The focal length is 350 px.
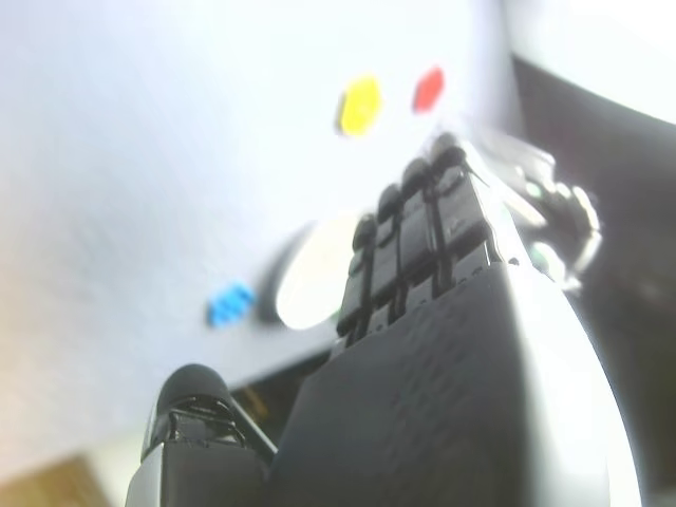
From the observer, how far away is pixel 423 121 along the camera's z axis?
0.433 metres

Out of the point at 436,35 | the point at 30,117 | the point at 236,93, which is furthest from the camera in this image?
the point at 436,35

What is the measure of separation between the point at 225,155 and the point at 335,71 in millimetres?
115

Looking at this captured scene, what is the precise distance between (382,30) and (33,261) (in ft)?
1.004

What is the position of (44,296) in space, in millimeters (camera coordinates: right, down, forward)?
(-195, 16, 210)

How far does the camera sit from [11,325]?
0.205m

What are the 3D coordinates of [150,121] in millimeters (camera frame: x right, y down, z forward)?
(-123, -86, 201)

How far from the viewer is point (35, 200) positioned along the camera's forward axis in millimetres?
180

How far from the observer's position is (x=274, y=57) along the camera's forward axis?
0.778 feet

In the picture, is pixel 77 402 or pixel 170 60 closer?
pixel 170 60

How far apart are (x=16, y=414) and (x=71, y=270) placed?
0.124 meters

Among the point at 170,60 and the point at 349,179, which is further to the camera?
the point at 349,179

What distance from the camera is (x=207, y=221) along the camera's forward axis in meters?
0.272

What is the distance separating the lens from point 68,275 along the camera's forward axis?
214 millimetres

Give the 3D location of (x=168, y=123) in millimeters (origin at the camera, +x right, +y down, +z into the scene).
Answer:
(-117, -89, 209)

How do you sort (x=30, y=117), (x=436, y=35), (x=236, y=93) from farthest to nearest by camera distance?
(x=436, y=35) > (x=236, y=93) > (x=30, y=117)

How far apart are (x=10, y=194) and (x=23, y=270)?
48mm

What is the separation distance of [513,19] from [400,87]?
0.223m

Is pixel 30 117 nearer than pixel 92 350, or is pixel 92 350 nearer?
pixel 30 117

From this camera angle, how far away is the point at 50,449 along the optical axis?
28.0 cm

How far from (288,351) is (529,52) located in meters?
0.550

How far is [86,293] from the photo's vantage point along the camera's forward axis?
23.0cm

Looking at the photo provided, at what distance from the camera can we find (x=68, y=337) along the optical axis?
237 mm
